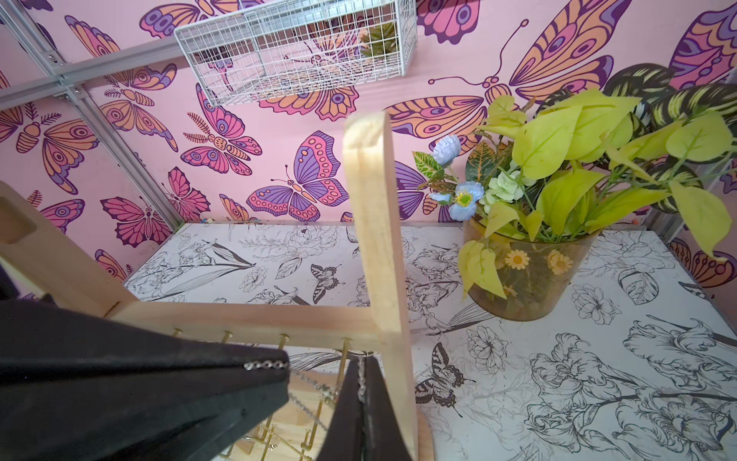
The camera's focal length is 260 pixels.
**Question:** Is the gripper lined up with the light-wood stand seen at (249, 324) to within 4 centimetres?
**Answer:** No

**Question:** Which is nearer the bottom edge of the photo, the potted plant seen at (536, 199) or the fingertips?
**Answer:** The fingertips

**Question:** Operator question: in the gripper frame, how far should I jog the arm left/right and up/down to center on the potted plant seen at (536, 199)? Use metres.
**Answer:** Right: 0.238 metres, down: 0.041 metres

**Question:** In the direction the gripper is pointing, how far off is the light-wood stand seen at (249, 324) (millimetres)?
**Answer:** ~54 millimetres

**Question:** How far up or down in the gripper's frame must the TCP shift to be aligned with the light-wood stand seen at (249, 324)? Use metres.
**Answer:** Down: 0.033 metres

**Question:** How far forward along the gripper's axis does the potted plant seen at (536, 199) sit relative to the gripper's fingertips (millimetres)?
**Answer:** ~274 millimetres

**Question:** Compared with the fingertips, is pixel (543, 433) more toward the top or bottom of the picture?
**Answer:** Bottom

